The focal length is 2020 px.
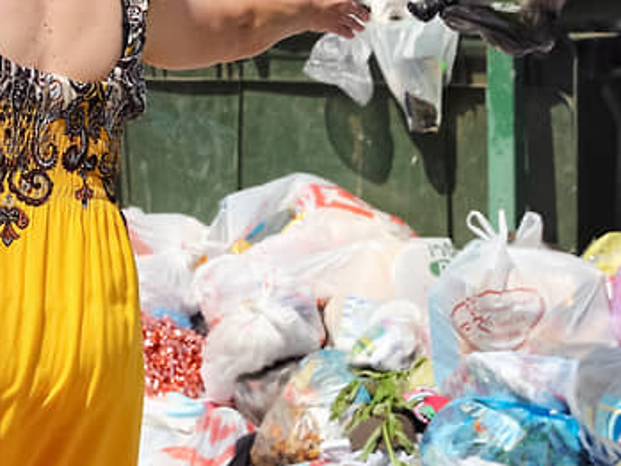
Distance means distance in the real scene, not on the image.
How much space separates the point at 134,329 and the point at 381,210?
3372mm

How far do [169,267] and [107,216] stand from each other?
9.55 feet

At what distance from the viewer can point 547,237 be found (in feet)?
19.7

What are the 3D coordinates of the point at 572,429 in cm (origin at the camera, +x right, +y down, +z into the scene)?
(58, 43, 450)

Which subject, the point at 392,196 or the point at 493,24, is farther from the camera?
the point at 392,196

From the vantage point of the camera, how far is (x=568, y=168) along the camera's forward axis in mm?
5892

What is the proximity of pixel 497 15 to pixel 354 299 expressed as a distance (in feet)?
2.99

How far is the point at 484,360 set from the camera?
4.65 metres

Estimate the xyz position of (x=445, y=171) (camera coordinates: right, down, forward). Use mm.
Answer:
(404, -184, 6041)

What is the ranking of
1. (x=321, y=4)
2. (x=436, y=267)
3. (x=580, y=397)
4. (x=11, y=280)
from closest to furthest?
(x=11, y=280) < (x=321, y=4) < (x=580, y=397) < (x=436, y=267)

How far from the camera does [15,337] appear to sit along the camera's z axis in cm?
269

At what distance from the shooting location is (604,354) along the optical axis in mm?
4494

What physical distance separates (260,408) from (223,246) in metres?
1.11

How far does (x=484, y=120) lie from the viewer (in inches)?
233

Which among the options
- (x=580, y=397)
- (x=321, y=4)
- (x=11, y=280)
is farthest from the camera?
(x=580, y=397)

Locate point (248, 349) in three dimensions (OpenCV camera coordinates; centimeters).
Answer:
(-15, 28, 495)

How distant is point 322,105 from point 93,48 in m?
3.49

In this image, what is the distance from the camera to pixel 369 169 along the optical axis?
20.3 feet

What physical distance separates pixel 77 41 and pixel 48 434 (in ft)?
1.78

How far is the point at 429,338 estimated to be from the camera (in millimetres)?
5061

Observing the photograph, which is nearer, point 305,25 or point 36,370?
point 36,370

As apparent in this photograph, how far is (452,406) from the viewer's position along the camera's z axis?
4.60m

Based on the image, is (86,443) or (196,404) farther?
(196,404)
